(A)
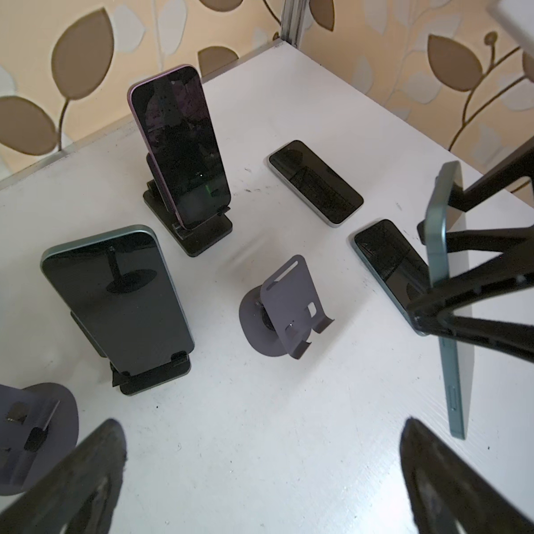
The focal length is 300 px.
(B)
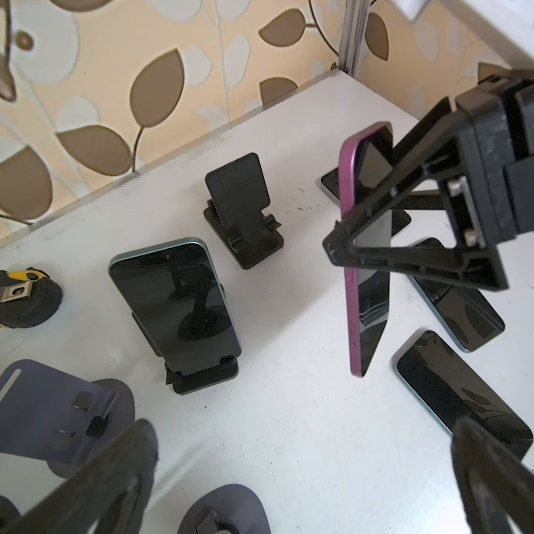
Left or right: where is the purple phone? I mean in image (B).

right

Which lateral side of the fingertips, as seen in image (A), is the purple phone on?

left

